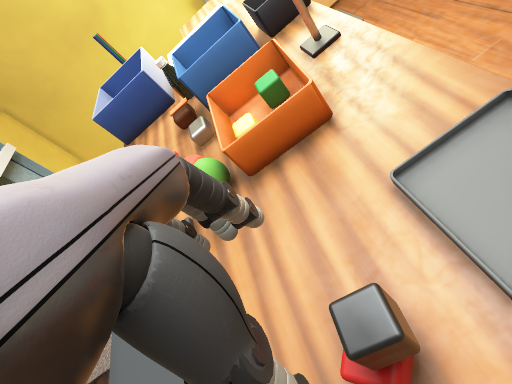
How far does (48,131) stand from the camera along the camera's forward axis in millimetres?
2346

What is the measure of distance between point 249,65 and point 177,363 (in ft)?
2.106

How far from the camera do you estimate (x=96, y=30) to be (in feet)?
6.713

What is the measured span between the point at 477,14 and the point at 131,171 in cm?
190.4

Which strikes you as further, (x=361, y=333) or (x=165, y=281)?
(x=361, y=333)

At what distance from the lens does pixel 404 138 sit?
416 mm

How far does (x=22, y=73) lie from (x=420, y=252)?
2583 millimetres

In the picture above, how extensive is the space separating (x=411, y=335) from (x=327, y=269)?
14.8 cm

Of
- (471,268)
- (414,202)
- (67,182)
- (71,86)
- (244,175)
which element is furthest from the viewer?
(71,86)

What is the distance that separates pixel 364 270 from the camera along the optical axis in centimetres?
35.5

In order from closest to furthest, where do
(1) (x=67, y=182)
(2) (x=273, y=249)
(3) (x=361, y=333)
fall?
1. (1) (x=67, y=182)
2. (3) (x=361, y=333)
3. (2) (x=273, y=249)

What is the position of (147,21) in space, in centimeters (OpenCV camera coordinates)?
(-71.9, -113.1, 209.5)

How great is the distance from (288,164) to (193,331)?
1.504 ft

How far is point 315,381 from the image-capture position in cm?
32.4

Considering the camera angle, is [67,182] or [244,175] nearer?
[67,182]

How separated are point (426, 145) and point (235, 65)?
1.510 feet

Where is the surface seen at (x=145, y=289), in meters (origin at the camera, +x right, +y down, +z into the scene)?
(-0.025, 0.022, 0.071)

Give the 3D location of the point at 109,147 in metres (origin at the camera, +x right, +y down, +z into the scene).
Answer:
(-1.185, -0.360, 2.555)

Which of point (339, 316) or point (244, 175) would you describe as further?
point (244, 175)

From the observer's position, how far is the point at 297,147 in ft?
1.746

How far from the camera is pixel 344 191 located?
0.428 meters

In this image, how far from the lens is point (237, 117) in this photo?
694 mm

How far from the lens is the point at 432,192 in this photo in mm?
352
